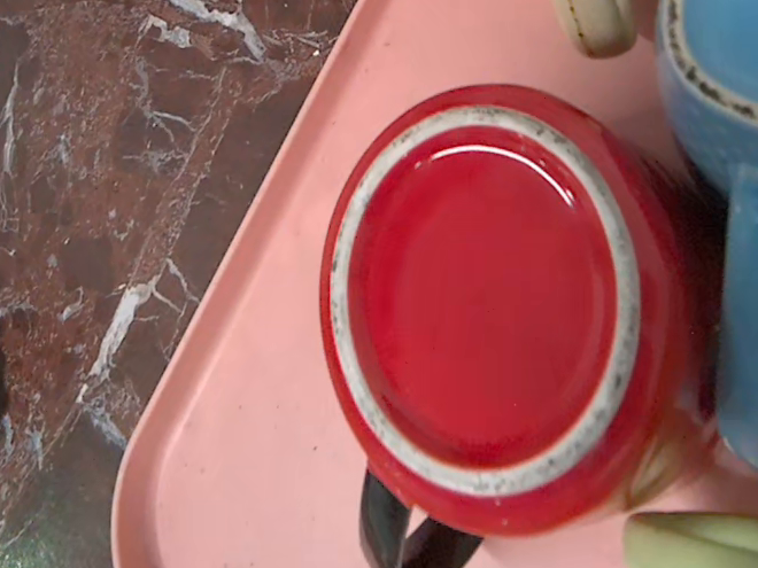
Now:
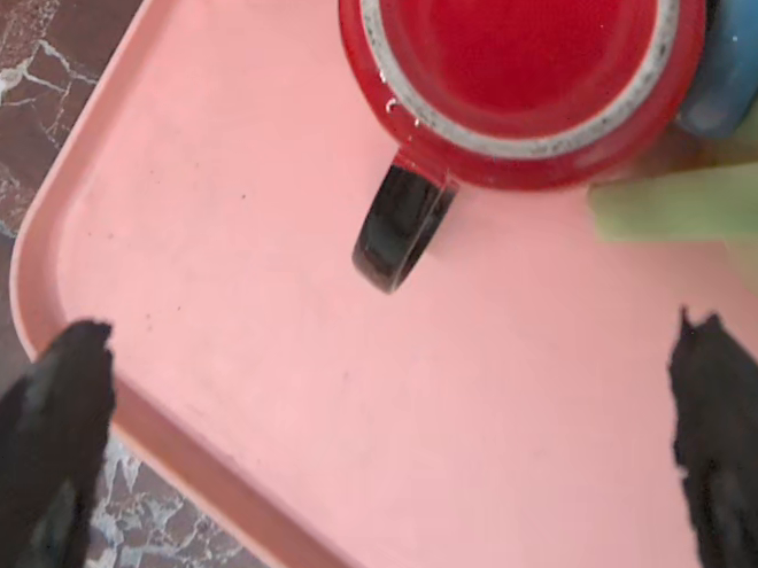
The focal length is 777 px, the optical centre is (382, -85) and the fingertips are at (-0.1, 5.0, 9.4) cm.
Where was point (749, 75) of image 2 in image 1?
out of view
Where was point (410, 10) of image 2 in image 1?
[374, 307]
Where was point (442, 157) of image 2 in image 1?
[402, 476]
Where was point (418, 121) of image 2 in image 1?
[376, 434]
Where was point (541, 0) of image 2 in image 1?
[506, 306]
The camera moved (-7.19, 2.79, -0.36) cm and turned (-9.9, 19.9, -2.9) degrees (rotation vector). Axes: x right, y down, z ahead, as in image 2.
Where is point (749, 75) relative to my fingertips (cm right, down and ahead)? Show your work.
Same point in image 1: out of view, so can't triangulate
Estimated depth ≈ 18.0 cm
Right of the camera ≈ 8.5 cm
Down from the camera ≈ 3.5 cm
Offset = (right, down, depth) − fingertips = (8.5, 3.5, 18.0) − (-0.1, 5.0, 9.4) = (8.6, -1.5, 8.6) cm
Between the fingers? no
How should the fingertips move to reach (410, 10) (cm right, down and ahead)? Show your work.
Same point in image 1: (374, 307)
Lens distortion: small
Corrected for the turn = (374, 307) rotated by (9.9, -19.9, 2.9) degrees = (85, 162)
Parallax in x = 85 − 410 = -325 px
Pixels from centre = 85 − 382 = -297 px
Depth = (focal length × move right − pixels from centre × move ahead) ÷ parallax = (777 × (-7.19) − (-297) × (-0.36)) ÷ (-325) = (-5586.63 − 106.92) ÷ (-325) = -5693.55 ÷ (-325) = 17.5 cm
Right of the camera = (x − centre x) × depth ÷ focal length = (410 − 382) × 17.5 ÷ 777 = 0.6 cm
Down from the camera = (y − centre y) × depth ÷ focal length = (10 − (-85)) × 17.5 ÷ 777 = 2.1 cm
Offset = (right, down, depth) − fingertips = (0.6, 2.1, 17.5) − (-0.1, 5.0, 9.4) = (0.7, -2.9, 8.1) cm
Between the fingers? no
